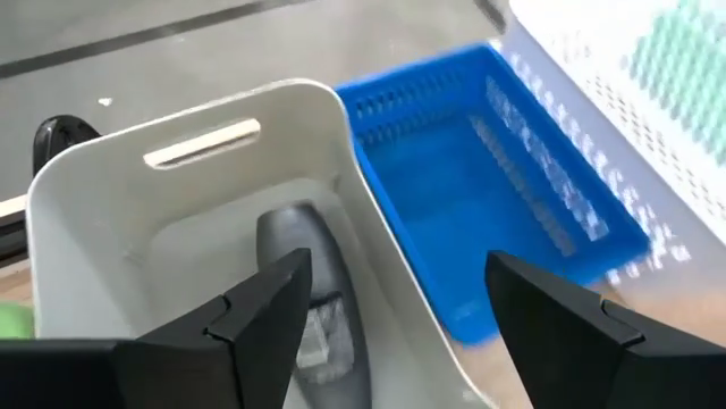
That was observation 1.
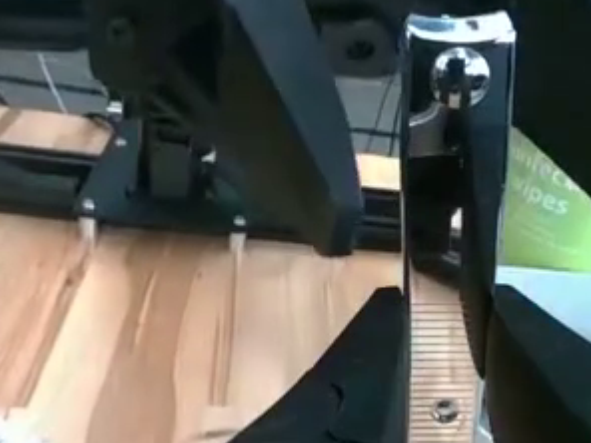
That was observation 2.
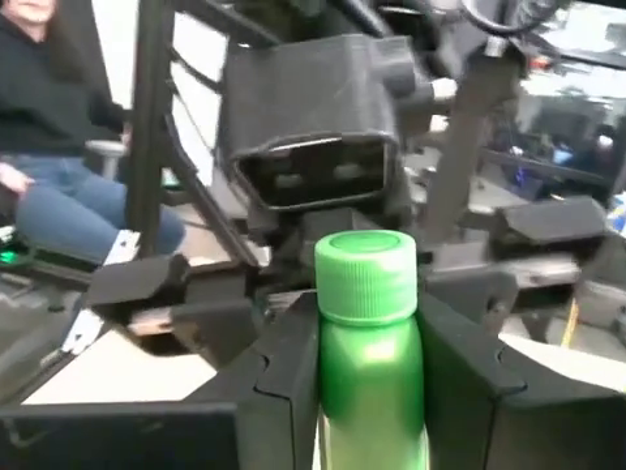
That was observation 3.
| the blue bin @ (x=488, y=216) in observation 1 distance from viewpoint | 9 inches |
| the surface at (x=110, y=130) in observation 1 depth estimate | 50 inches |
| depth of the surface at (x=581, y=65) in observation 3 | 121 inches |
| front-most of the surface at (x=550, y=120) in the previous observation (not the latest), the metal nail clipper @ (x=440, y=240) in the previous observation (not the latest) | The metal nail clipper @ (x=440, y=240) in the previous observation (not the latest) |
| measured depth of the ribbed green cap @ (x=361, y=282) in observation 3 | 3 inches |
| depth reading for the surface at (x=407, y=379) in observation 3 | 3 inches |
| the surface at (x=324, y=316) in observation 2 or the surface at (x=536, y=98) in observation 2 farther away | The surface at (x=324, y=316) in observation 2 |
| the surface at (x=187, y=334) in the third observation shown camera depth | 6 inches |
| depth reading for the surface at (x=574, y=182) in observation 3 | 122 inches |
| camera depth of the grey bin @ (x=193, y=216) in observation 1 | 9 inches |
